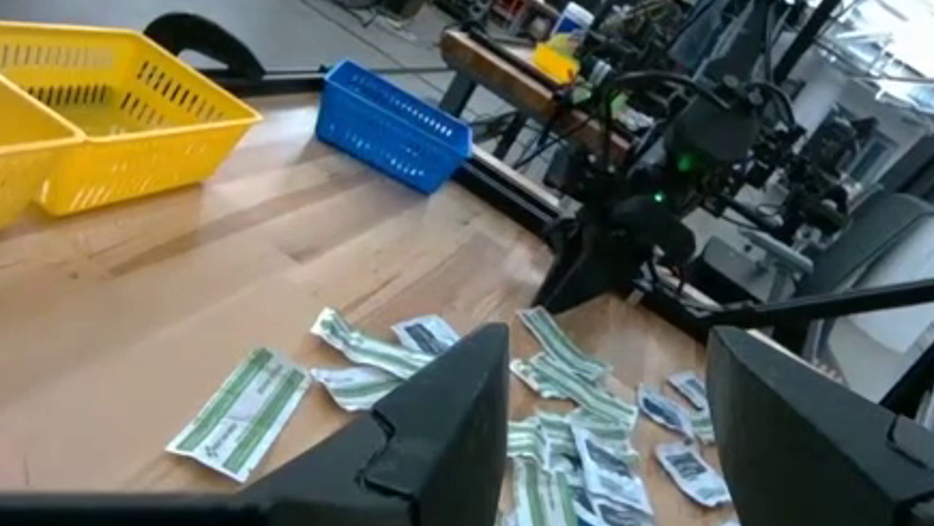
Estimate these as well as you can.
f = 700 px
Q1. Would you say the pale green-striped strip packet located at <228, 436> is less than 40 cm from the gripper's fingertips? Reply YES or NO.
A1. YES.

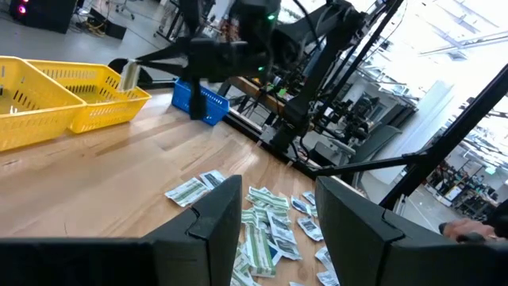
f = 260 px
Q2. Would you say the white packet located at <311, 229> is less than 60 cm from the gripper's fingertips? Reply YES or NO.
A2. YES.

